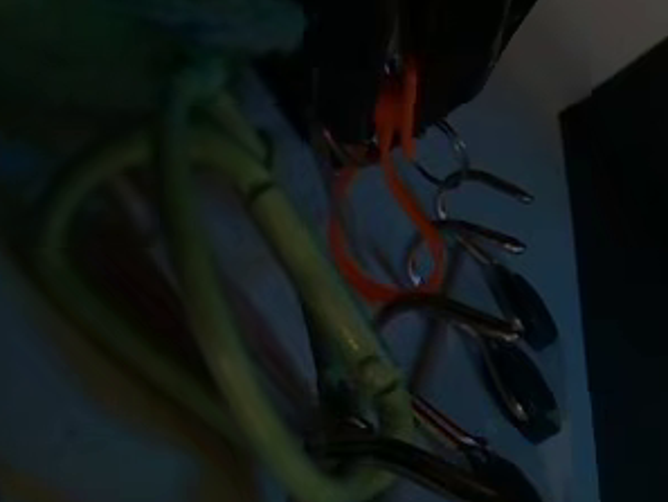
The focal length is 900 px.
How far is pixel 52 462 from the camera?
89mm

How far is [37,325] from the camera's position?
9.7 centimetres

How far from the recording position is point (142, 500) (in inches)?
3.73

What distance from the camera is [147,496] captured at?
96 mm

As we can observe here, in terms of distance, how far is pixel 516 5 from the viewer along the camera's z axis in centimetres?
8.1
